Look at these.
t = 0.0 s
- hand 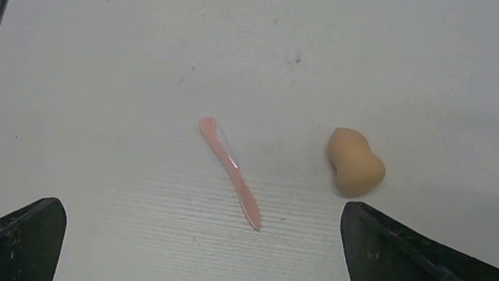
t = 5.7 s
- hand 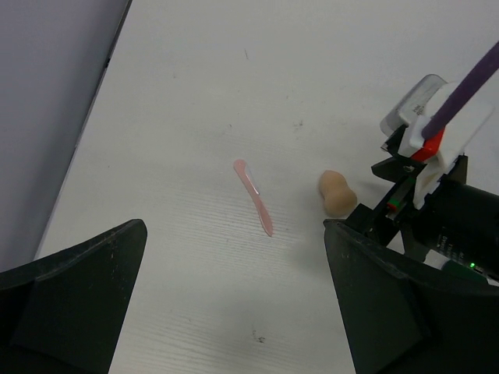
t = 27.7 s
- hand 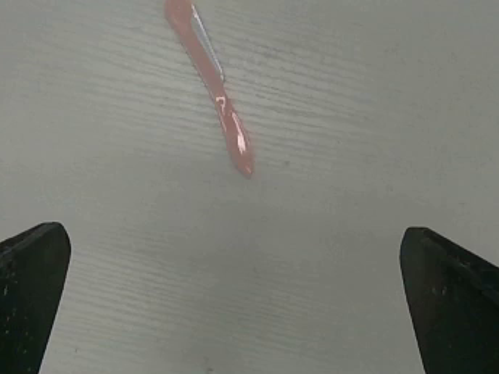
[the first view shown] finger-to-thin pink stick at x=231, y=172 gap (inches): 9.8
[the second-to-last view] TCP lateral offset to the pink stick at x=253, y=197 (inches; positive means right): 0.5
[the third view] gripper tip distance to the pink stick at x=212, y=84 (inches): 6.8
